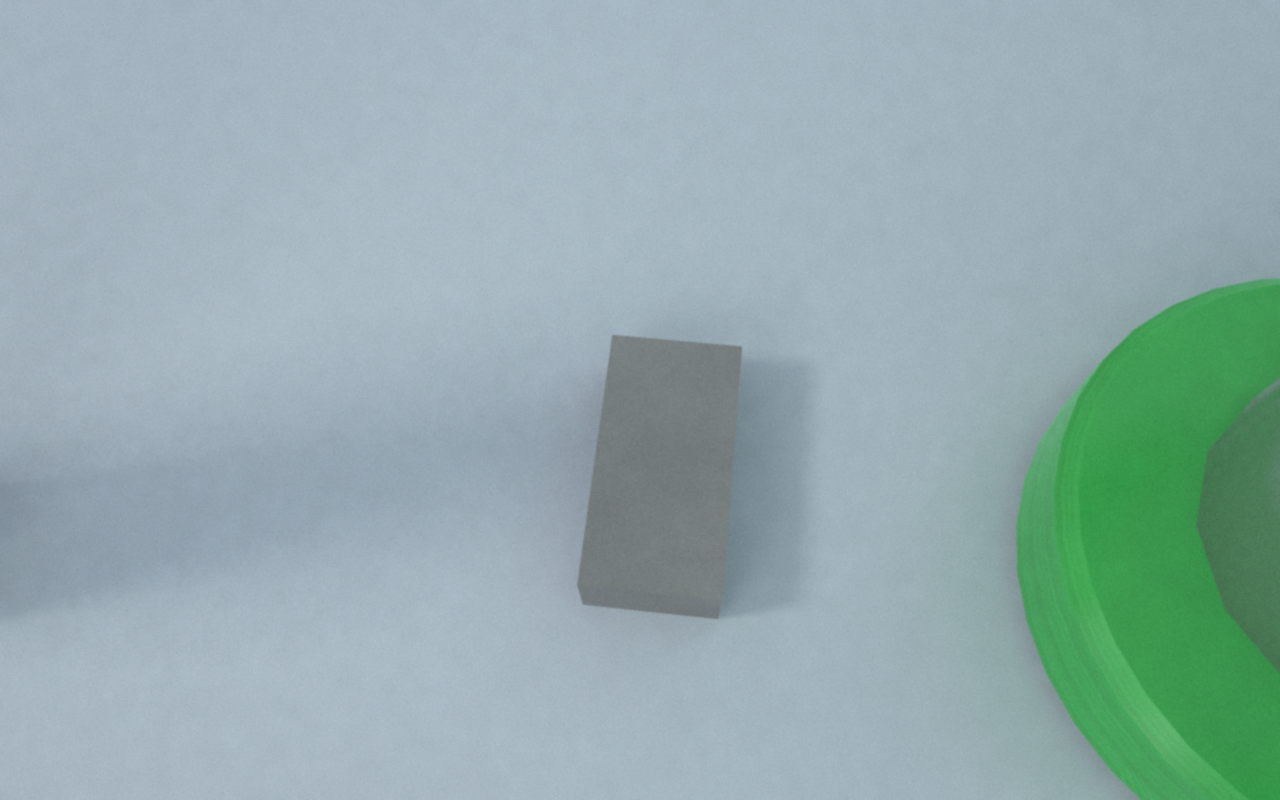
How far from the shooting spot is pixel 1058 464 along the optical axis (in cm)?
23.4

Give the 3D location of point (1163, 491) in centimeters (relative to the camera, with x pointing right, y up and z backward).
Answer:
(11.6, -2.0, -22.6)

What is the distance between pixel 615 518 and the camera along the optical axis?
0.796 ft

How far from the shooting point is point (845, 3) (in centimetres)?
33.6

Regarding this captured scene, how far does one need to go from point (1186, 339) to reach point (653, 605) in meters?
0.142

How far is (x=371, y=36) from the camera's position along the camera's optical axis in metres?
0.334

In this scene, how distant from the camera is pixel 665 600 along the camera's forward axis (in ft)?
0.787

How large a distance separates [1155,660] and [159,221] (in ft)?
0.947

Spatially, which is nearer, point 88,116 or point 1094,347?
point 1094,347

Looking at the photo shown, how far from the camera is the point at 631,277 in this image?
0.293 meters

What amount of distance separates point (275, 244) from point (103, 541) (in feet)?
0.314

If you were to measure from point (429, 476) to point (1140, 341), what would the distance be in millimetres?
180

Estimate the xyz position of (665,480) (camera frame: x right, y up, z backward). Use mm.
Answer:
(6, -20, -247)

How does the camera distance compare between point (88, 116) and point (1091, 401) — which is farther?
point (88, 116)

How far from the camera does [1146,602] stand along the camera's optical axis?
216mm

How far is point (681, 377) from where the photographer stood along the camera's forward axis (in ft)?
0.847

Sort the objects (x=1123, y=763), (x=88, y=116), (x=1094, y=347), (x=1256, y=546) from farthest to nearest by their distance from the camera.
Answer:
(x=88, y=116), (x=1094, y=347), (x=1123, y=763), (x=1256, y=546)
